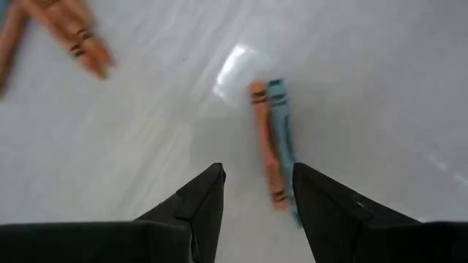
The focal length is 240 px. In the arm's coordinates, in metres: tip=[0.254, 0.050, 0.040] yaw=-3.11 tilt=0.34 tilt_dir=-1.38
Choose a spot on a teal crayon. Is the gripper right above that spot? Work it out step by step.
Teal crayon: at (281, 131)
Going straight down, the gripper lands at: (256, 165)
Offset right in the image ≈ 0.014 m
Offset up in the image ≈ 0.020 m
Image right, in the arm's axes = (cos(yaw), sin(yaw)) = (cos(-3.11), sin(-3.11)) = (-1.000, -0.032)
Image up, in the arm's axes = (-sin(yaw), cos(yaw)) = (0.032, -1.000)
Move = offset right * image right + offset up * image up = 0.014 * (-1.000, -0.032) + 0.020 * (0.032, -1.000) = (-0.013, -0.020) m
Goal = tip + move = (0.254, 0.050) + (-0.013, -0.020) = (0.241, 0.030) m
Length of the move = sqrt((-0.013)^2 + (-0.020)^2) = 0.024 m
Lined up (within 0.02 m)? 0.024 >= 0.02, so no
